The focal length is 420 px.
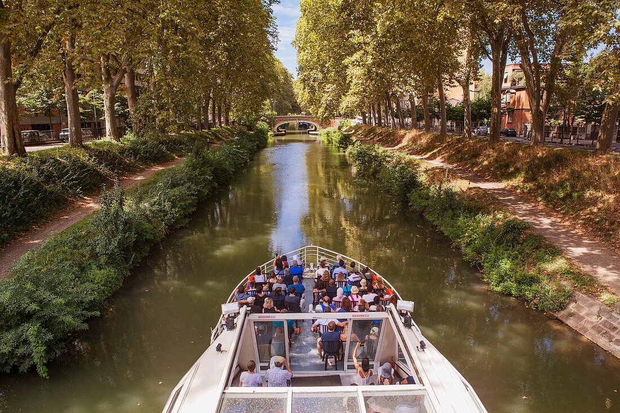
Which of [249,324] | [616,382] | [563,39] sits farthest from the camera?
[563,39]

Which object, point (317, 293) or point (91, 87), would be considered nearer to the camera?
point (317, 293)

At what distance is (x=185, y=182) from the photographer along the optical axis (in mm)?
23422

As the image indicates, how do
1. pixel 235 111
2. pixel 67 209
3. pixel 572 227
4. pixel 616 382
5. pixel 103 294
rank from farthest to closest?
1. pixel 235 111
2. pixel 67 209
3. pixel 572 227
4. pixel 103 294
5. pixel 616 382

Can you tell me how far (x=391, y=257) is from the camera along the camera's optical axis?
661 inches

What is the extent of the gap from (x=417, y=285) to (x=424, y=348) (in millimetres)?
7832

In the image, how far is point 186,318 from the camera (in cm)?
1191

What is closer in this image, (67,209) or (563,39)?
(67,209)

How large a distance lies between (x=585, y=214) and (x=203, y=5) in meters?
20.6

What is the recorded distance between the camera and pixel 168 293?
13.5 m

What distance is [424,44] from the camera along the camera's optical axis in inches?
938

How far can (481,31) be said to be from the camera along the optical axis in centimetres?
2533

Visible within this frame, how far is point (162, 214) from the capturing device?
18.8 meters

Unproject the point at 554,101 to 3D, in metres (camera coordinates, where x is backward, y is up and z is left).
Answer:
(-39.59, 9.85, -22.95)

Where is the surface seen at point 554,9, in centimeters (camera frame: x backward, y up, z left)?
(-2197, 1025, -1276)

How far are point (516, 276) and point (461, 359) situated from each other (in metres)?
4.35

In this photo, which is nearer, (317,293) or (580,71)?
(317,293)

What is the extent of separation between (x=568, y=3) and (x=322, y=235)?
13466mm

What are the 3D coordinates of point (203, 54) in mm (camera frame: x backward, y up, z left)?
(-27750, 9980, 6994)

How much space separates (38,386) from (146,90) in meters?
14.3

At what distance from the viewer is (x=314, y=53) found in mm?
47469

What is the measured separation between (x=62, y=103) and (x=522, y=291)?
45788mm

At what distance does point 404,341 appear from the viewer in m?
6.67
